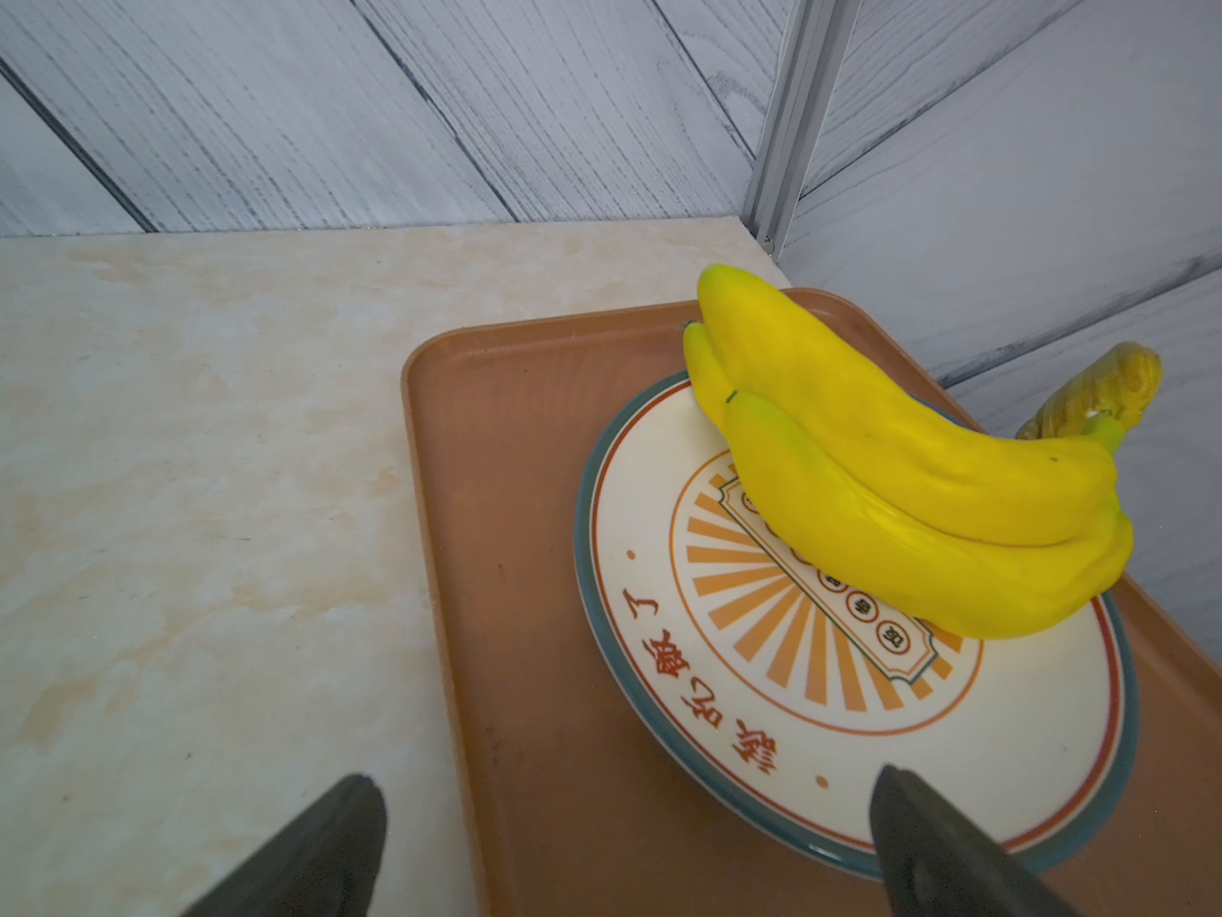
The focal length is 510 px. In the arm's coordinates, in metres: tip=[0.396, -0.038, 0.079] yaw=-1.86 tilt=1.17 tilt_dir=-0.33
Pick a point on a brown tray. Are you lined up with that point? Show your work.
Brown tray: pixel (597, 832)
Going straight down, the gripper lands at: (612, 830)
Error right in the image ≈ -0.004 m
Error up in the image ≈ -0.001 m
Image right, in the arm's axes = (cos(yaw), sin(yaw)) = (cos(-1.86), sin(-1.86)) = (-0.285, -0.958)
Image up, in the arm's axes = (-sin(yaw), cos(yaw)) = (0.958, -0.285)
Move = error right × image right + error up × image up = -0.004 × (-0.285, -0.958) + (-0.001) × (0.958, -0.285) = (0.000, 0.004) m
Target = tip + move = (0.396, -0.038) + (0.000, 0.004) = (0.396, -0.034) m
Length of the move = √(0.000² + 0.004²) = 0.004 m
Lined up (within 0.02 m)? 0.004 < 0.02, so yes
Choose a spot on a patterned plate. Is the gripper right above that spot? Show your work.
Patterned plate: pixel (786, 682)
Going straight down, the gripper lands at: (612, 830)
Error right in the image ≈ 0.055 m
Error up in the image ≈ 0.037 m
Image right, in the arm's axes = (cos(yaw), sin(yaw)) = (cos(-1.86), sin(-1.86)) = (-0.285, -0.958)
Image up, in the arm's axes = (-sin(yaw), cos(yaw)) = (0.958, -0.285)
Move = error right × image right + error up × image up = 0.055 × (-0.285, -0.958) + 0.037 × (0.958, -0.285) = (0.020, -0.063) m
Target = tip + move = (0.396, -0.038) + (0.020, -0.063) = (0.416, -0.101) m
Length of the move = √(0.020² + (-0.063)²) = 0.066 m
Lined up (within 0.02 m)? 0.066 ≥ 0.02, so no
